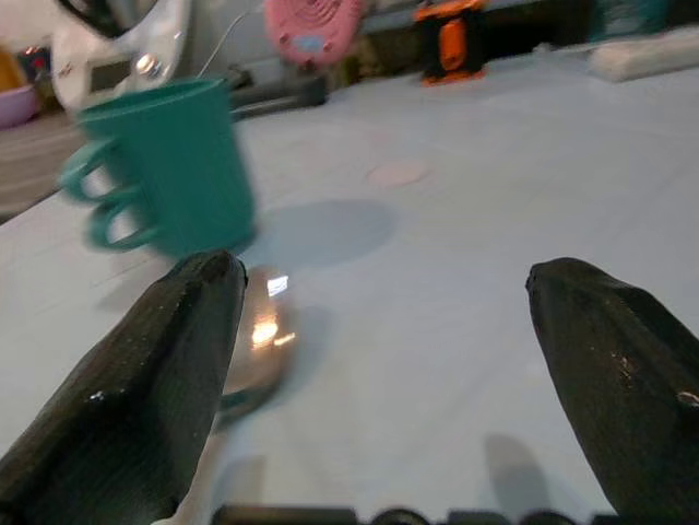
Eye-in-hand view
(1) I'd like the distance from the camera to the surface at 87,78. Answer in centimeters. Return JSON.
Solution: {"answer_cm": 82}
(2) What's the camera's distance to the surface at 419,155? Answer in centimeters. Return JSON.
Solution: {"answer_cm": 36}
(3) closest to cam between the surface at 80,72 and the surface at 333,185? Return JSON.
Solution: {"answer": "surface at 333,185"}
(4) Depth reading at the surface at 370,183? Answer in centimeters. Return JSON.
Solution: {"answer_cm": 33}
